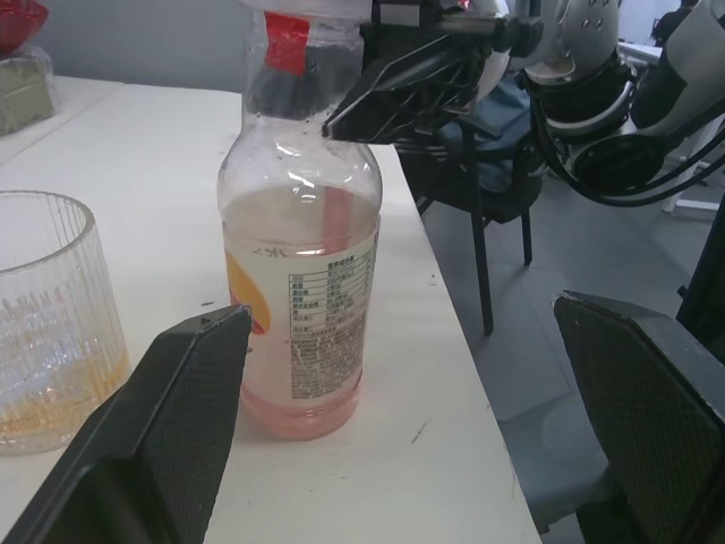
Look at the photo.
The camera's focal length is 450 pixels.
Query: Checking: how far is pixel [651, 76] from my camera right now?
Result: 11.3 inches
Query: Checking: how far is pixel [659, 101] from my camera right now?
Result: 11.3 inches
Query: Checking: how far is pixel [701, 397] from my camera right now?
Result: 2.3 inches
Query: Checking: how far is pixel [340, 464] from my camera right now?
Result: 8.0 inches
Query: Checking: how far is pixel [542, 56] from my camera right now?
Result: 10.9 inches
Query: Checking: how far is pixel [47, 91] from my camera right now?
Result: 20.4 inches
